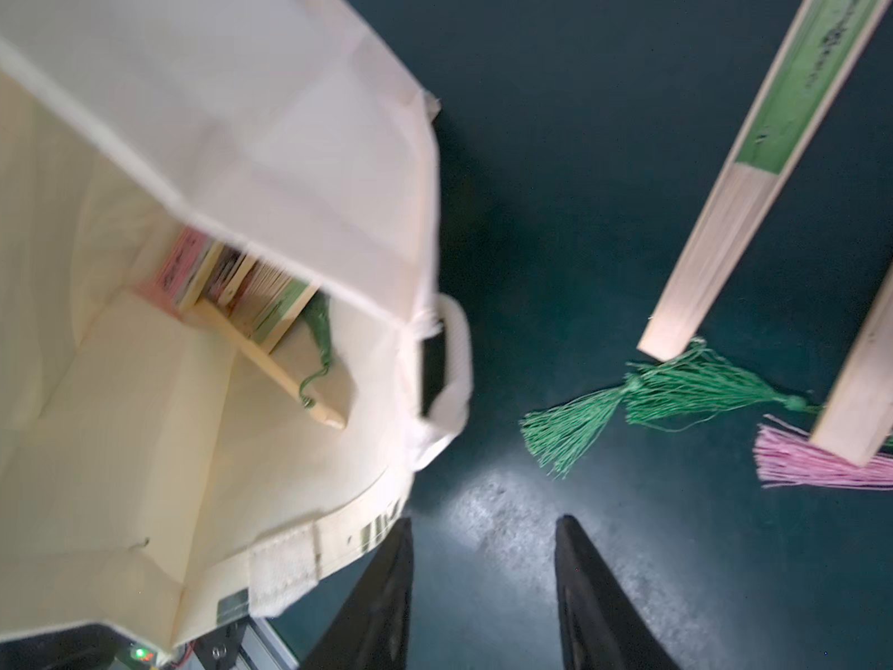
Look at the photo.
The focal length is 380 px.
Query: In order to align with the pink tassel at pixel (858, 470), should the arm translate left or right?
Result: The pink tassel at pixel (858, 470) is positioned to the gripper's right.
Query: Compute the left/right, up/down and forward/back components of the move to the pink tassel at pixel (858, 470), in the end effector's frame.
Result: In the gripper frame, the offset from the fingertips to the pink tassel at pixel (858, 470) is 17.8 cm to the right, 4.3 cm down and 6.6 cm forward.
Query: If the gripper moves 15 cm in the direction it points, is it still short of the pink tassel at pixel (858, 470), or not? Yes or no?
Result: No.
